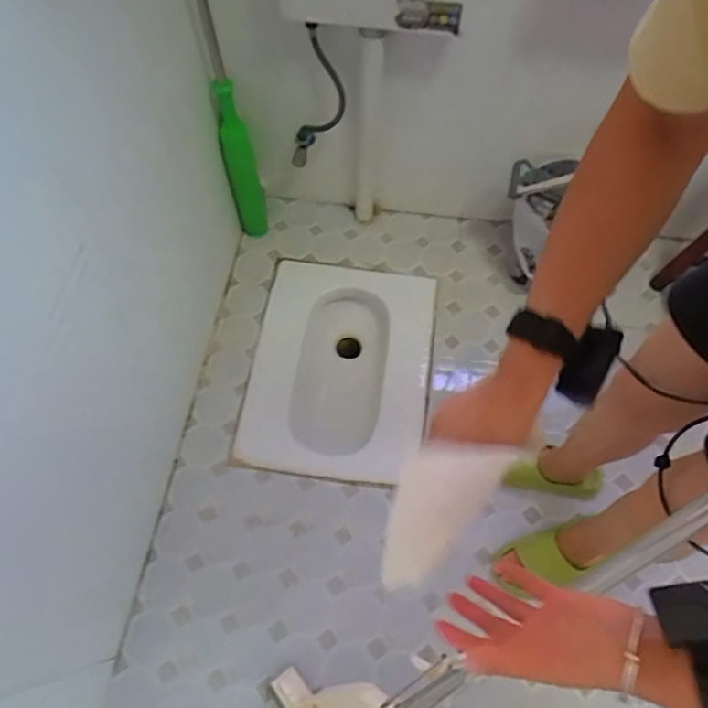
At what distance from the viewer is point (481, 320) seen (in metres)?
1.273

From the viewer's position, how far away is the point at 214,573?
1049 mm

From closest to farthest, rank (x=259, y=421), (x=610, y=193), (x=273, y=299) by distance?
(x=610, y=193) < (x=259, y=421) < (x=273, y=299)

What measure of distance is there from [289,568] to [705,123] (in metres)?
0.992

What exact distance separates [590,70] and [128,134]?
3.186 feet

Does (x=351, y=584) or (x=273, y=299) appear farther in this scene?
(x=273, y=299)

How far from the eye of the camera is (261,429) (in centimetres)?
117.2

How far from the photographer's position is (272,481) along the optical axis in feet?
3.743

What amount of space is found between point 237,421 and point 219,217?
51.4 centimetres

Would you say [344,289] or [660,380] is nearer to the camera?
[660,380]

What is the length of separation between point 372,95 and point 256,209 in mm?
400

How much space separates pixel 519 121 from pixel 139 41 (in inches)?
28.80

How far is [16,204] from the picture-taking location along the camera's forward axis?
1.016 metres

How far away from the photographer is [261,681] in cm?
97.8

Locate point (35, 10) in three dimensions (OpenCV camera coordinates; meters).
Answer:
(-0.404, -0.435, 0.657)

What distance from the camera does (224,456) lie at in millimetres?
1149

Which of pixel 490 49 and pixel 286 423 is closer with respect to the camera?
pixel 490 49

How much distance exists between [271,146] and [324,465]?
0.764 metres

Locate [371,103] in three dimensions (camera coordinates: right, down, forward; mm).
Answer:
(40, -563, 1166)

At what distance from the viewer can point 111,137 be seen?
44.36 inches

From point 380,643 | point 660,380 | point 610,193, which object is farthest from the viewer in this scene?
point 380,643

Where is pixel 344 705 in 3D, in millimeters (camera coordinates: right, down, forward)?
(-16, 582, 858)

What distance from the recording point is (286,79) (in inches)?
43.75
